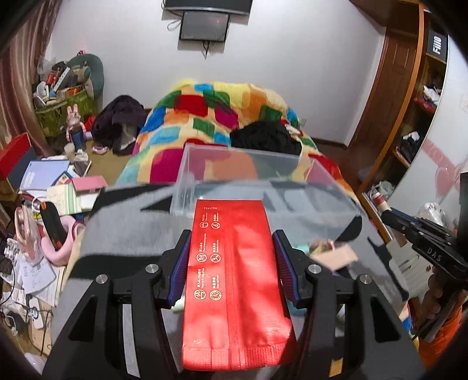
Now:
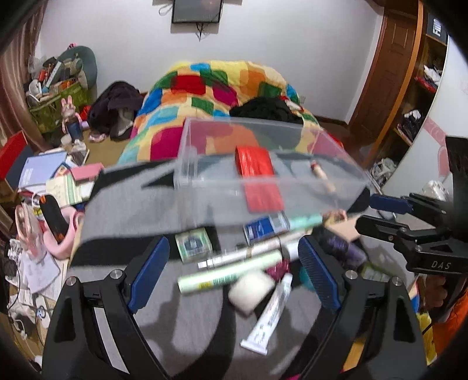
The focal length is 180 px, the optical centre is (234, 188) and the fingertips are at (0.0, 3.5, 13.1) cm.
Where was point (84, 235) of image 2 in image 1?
[84, 249]
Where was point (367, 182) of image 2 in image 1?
[357, 211]
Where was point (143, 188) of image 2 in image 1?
[142, 210]
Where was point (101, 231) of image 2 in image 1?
[99, 247]
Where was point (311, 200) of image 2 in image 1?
[300, 230]
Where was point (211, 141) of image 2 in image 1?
[210, 166]
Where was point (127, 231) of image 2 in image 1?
[124, 250]
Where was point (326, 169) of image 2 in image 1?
[318, 198]
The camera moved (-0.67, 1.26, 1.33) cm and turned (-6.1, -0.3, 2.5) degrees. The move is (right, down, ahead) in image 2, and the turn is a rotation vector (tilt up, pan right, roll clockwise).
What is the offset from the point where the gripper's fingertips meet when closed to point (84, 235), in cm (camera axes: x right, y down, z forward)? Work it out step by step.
Same point in image 1: (84, 249)
Lens distortion: too large to triangulate
Depth ~ 16.6 cm
Right of the camera ~ -19.3 cm
Down from the camera ~ 6.0 cm
Offset = (right, down, depth) - fingertips = (-19.3, 6.0, 16.6) - (0.0, 3.5, 13.1) = (-19.3, 2.5, 3.5) cm
Between the fingers? no
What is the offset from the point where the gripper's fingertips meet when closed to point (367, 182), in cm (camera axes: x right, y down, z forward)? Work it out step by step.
Same point in image 1: (357, 211)
Lens distortion: too large to triangulate
Depth ~ 20.3 cm
Right of the camera ~ 18.7 cm
Down from the camera ~ -0.9 cm
Offset = (right, down, depth) - fingertips = (18.7, -0.9, 20.3) - (0.0, 3.5, 13.1) = (18.7, -4.4, 7.2) cm
Between the fingers? no
